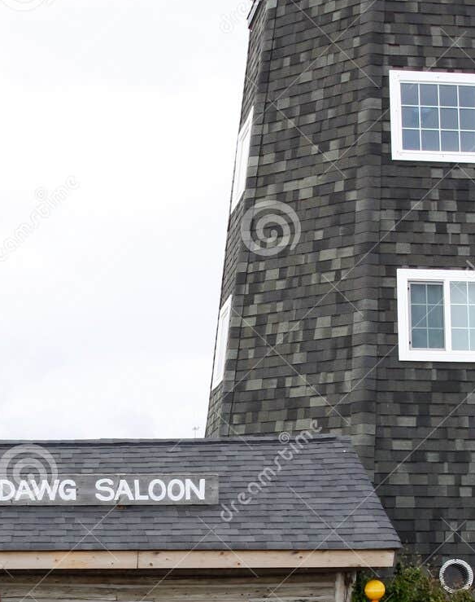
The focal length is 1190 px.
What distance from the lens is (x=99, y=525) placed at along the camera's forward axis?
1263 centimetres

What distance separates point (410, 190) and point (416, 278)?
4.32 feet

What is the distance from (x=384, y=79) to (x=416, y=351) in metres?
4.04

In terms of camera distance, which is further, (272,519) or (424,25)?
(424,25)

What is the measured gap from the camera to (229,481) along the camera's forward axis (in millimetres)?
13520

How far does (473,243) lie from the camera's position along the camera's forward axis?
1713 cm

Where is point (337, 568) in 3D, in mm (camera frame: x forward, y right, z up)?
(12798, 1076, -2883)

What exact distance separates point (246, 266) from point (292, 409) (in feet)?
7.91

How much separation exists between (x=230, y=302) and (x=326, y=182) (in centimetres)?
239

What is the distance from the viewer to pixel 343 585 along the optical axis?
12.9m

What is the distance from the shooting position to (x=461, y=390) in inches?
651

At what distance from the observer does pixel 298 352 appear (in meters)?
17.1

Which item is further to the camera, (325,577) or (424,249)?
(424,249)

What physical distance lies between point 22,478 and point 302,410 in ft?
16.5

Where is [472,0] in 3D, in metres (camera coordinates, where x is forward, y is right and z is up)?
(18.12, 3.45, 4.41)

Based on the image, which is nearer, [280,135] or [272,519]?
[272,519]

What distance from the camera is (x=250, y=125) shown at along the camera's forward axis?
1910 cm

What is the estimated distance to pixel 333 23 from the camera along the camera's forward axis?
18239 mm

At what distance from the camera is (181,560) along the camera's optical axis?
12361 millimetres

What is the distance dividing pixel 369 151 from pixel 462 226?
5.52ft

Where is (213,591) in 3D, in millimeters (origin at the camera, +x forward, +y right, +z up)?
(12723, -256, -3135)
